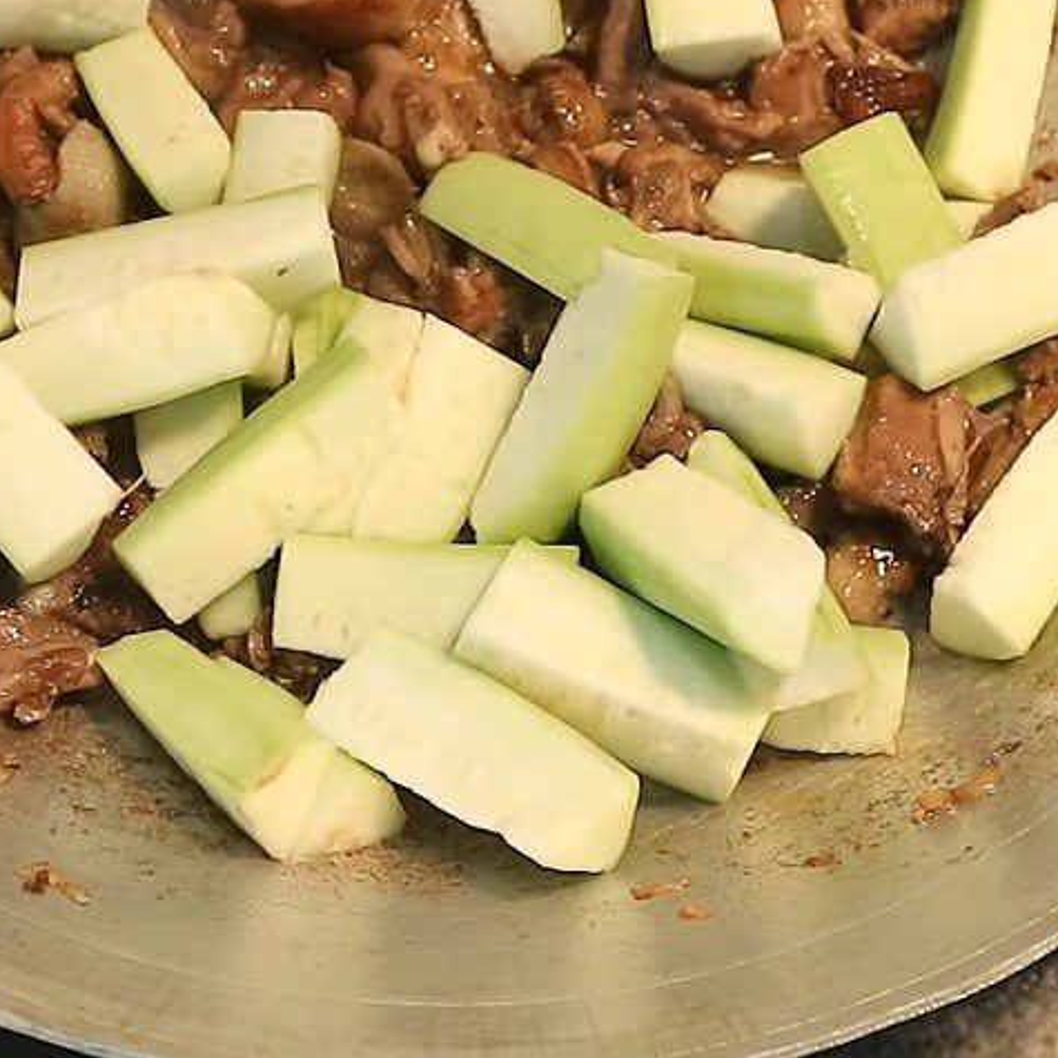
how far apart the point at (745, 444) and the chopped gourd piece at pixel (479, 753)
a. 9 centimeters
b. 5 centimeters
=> a
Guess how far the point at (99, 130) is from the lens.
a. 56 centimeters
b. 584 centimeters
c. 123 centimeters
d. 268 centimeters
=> a
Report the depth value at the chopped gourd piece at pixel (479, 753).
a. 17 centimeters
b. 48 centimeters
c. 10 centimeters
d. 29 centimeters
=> b
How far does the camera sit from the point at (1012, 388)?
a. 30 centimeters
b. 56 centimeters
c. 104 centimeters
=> b
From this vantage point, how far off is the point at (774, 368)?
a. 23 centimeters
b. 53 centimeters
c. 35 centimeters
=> b
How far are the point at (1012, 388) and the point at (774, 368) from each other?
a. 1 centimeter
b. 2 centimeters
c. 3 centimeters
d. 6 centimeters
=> d
